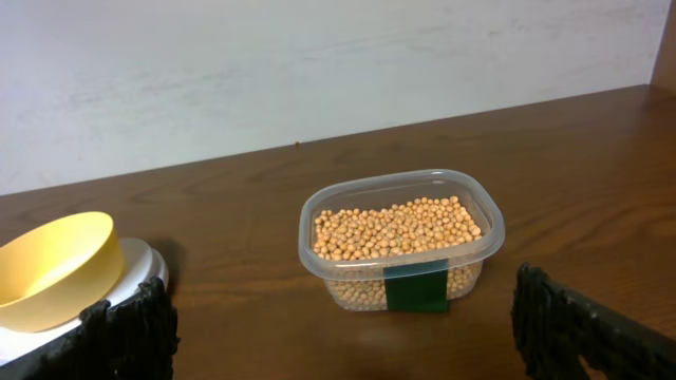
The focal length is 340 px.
Is the green label at pixel (416, 291) positioned to the left or right of the gripper in this frame? Answer in JSON.
Answer: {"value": "right"}
The pale yellow bowl at pixel (61, 262) — how far ahead of the fingertips along the approach axis? Report lengths in meters. Answer in JSON.
Answer: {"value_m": 0.204}
Say whether the arm needs to shift left or right to align with the pale yellow bowl at pixel (61, 262). Answer in JSON.
Answer: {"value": "left"}
How far past the fingertips, in the pointing direction, is the green label at pixel (416, 291)? Report lengths in meters. Answer in JSON.
Answer: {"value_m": 0.133}
